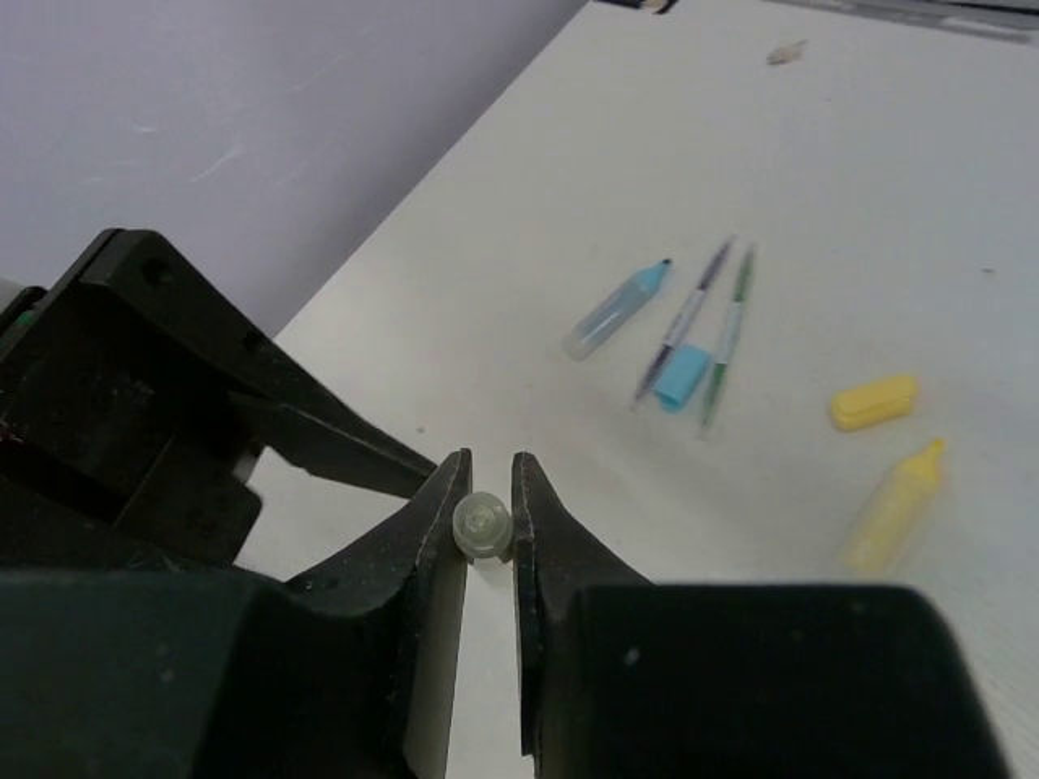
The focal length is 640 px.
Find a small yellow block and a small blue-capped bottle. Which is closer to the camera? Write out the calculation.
Small yellow block: pixel (888, 398), depth ≈ 35.8 cm
Small blue-capped bottle: pixel (640, 288), depth ≈ 48.2 cm
Compare the depths: 35.8 < 48.2
Closer to the camera: small yellow block
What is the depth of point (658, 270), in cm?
48.4
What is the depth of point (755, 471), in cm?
39.2
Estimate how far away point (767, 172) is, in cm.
48.4
